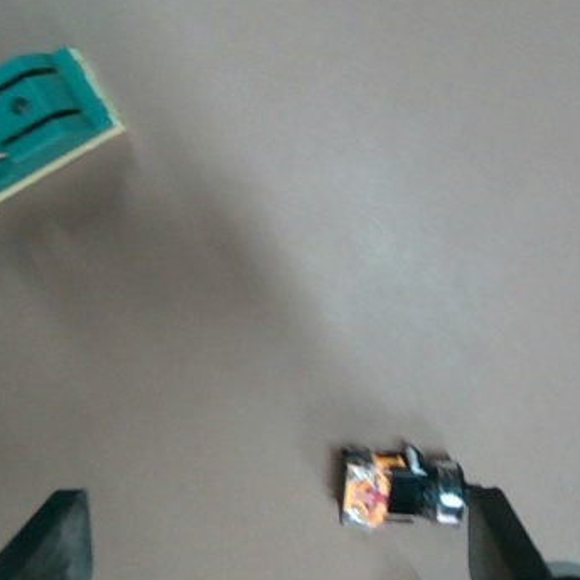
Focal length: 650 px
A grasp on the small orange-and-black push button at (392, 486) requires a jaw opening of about 36 mm.
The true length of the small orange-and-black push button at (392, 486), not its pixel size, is 67 mm.
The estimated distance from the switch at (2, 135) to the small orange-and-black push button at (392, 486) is 260 mm.
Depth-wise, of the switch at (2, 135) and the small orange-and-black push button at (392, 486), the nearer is the switch.
